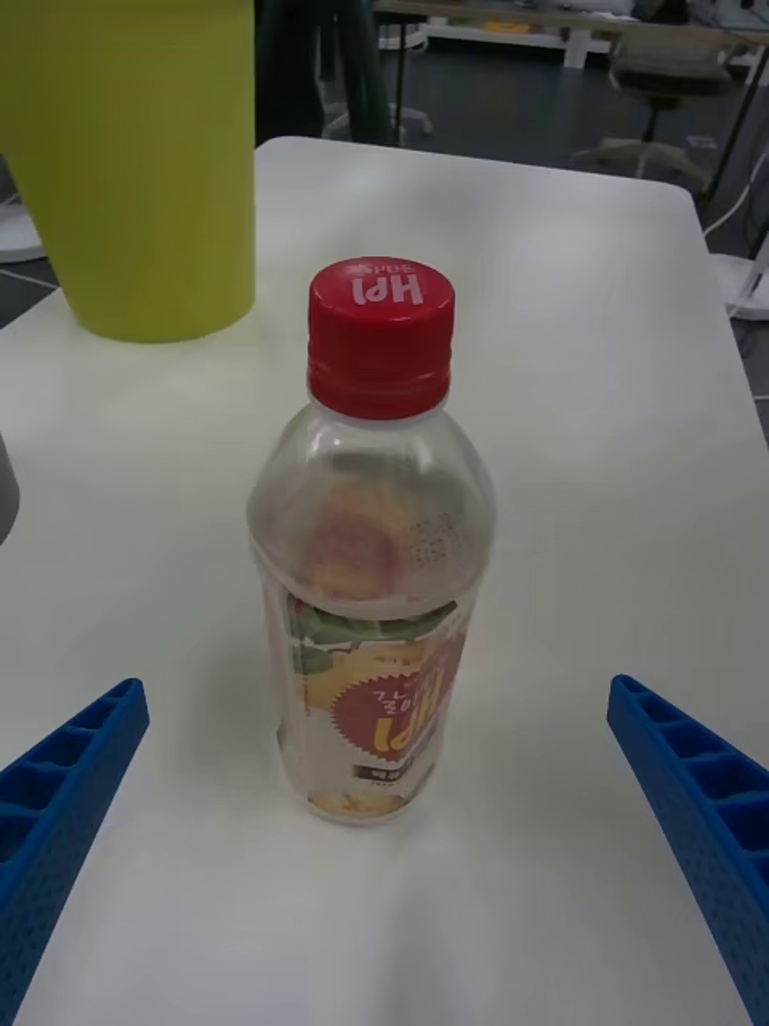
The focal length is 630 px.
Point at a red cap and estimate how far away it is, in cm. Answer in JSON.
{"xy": [369, 337], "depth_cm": 11.9}
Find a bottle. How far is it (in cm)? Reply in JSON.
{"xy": [372, 536], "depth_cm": 14.3}
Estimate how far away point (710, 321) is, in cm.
57.8
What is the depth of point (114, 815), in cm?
25.1
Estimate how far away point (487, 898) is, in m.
0.236
